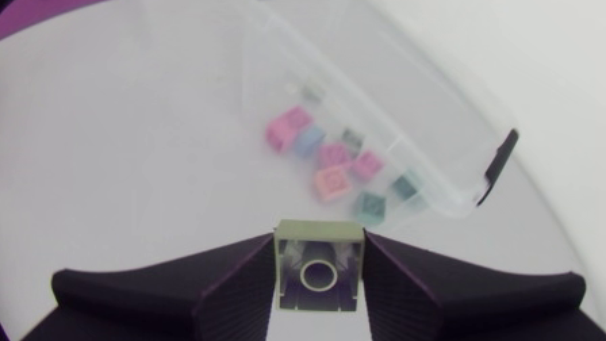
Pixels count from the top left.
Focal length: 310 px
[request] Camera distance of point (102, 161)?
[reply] 0.302 m
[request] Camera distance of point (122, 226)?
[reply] 0.275 m
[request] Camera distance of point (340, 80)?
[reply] 0.208 m
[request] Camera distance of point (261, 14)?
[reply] 0.233 m
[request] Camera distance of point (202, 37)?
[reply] 0.455 m
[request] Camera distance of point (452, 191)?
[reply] 0.187 m
